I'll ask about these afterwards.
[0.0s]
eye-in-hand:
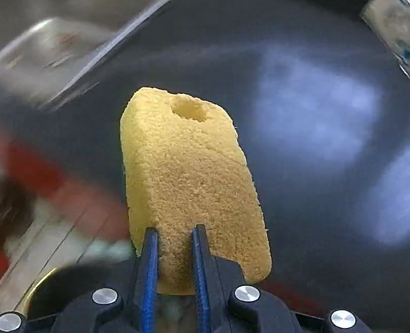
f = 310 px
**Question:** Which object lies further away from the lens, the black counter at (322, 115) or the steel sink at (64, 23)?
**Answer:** the steel sink

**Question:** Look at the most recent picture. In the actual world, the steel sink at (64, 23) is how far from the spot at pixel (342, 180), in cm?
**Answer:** about 72.2 cm

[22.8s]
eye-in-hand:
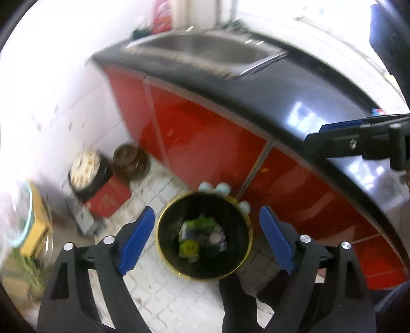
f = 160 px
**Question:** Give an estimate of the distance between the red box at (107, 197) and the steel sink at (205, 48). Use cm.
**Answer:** about 87.4 cm

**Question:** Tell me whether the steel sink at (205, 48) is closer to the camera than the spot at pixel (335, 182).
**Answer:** no

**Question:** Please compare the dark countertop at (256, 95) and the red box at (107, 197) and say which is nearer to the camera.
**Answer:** the dark countertop

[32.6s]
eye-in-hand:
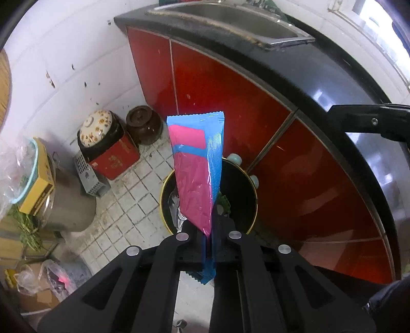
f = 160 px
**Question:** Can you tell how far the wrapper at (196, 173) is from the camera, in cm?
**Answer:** about 10.0 cm

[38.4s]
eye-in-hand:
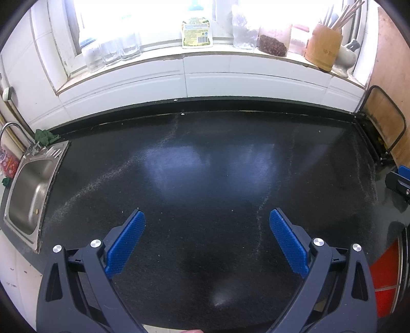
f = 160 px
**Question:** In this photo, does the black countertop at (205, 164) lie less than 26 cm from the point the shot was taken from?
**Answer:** no

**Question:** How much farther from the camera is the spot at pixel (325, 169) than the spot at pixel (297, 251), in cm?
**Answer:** about 24.5 cm

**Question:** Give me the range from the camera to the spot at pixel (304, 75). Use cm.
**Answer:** about 32.4 cm

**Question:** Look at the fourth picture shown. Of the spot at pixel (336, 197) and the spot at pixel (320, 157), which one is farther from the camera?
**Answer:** the spot at pixel (320, 157)

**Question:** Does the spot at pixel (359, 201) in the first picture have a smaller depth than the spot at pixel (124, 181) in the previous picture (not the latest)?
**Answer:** yes

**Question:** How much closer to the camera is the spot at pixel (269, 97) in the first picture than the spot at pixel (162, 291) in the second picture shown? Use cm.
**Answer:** 29.5 cm

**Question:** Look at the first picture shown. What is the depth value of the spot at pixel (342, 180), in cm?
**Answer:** about 28.4 cm

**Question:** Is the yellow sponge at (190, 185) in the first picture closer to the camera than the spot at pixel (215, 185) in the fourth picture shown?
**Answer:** yes

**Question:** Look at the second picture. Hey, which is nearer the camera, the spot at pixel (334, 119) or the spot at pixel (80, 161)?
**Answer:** the spot at pixel (334, 119)

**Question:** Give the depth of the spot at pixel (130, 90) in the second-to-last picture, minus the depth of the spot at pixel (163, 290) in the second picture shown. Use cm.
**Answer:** 15.6 cm

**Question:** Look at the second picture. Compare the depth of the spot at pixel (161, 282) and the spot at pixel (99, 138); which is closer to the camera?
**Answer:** the spot at pixel (161, 282)

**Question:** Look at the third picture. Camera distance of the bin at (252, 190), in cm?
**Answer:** about 39.6 cm

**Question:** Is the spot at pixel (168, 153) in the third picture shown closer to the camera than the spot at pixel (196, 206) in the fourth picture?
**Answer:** no

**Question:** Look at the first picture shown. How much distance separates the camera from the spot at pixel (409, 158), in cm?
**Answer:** about 30.2 cm

